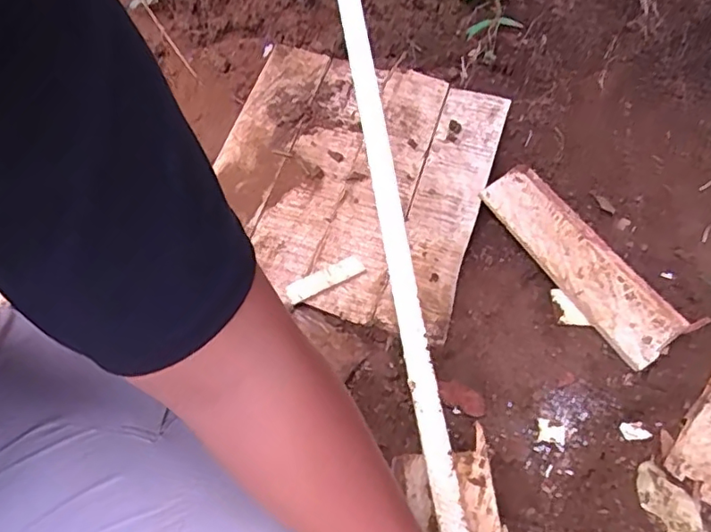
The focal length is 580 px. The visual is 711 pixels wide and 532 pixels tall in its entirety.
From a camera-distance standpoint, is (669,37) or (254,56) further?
(254,56)

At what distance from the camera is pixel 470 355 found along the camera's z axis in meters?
0.677

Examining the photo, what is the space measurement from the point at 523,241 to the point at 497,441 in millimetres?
254

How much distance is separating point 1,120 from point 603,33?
771 mm

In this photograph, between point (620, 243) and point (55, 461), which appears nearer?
point (55, 461)

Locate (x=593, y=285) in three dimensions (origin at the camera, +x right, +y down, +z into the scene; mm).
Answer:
(279, 23, 686)

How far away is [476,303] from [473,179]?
17.8 centimetres

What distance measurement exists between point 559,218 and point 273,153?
1.278ft

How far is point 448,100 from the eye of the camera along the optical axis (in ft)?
2.793

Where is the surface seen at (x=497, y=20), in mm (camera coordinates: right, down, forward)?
(204, -353, 839)

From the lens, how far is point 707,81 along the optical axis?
0.775m

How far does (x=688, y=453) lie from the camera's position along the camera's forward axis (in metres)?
0.587

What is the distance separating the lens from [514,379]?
0.654 m

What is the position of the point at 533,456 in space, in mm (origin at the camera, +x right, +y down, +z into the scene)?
(181, 194, 595)

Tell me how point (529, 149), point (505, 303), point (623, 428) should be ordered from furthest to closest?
point (529, 149) → point (505, 303) → point (623, 428)

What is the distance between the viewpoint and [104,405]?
0.416 m

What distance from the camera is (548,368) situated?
2.176ft

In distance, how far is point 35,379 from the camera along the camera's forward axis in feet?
1.373

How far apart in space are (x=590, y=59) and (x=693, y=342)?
0.405m

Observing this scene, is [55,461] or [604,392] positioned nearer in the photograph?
[55,461]

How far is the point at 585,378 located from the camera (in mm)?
653

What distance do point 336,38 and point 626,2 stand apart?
40.6 centimetres

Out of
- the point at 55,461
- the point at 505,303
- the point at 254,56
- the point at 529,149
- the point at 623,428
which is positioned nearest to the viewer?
the point at 55,461
